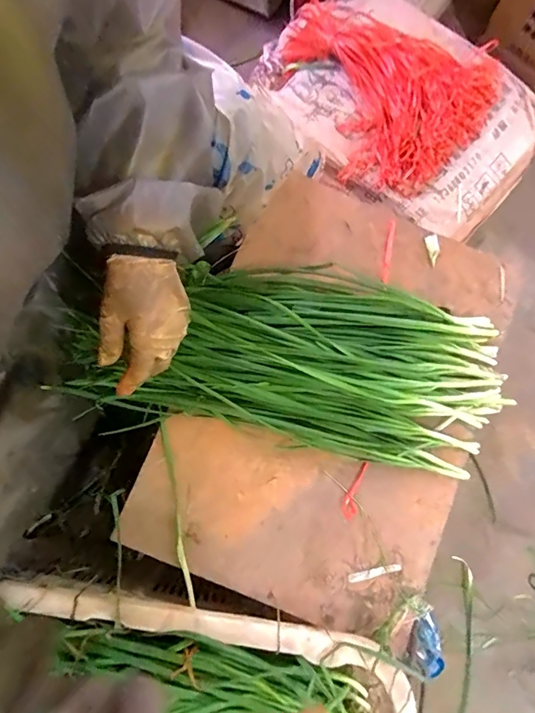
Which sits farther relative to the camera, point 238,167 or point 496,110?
point 496,110

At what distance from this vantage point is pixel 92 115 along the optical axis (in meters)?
0.348

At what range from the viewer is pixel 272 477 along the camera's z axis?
498mm

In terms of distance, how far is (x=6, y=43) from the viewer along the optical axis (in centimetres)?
21.5

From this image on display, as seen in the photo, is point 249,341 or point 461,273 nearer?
point 249,341

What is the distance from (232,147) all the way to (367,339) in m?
0.248

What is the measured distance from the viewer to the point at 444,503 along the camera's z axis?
502 millimetres

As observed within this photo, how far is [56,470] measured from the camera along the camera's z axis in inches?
19.29

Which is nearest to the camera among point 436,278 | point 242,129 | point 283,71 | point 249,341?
point 242,129

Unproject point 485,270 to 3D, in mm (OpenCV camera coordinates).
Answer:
(293, -114, 570)

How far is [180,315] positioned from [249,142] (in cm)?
18.2

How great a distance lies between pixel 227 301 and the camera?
0.509 metres

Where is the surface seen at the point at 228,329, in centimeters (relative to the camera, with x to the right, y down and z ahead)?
(-4.6, -3.1, 49.2)

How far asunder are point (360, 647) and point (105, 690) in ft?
0.908

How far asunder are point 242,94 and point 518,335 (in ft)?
2.587

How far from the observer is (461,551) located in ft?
2.633

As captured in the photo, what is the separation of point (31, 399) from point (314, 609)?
0.405 m

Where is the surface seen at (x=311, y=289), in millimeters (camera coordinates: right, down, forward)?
(53, -81, 517)

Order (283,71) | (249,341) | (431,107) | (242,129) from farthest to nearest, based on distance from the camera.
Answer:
(283,71)
(431,107)
(249,341)
(242,129)

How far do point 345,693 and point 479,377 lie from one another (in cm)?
38.4

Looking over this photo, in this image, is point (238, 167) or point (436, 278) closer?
point (238, 167)

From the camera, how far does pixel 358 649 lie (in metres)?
0.427

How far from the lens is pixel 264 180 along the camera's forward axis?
449mm
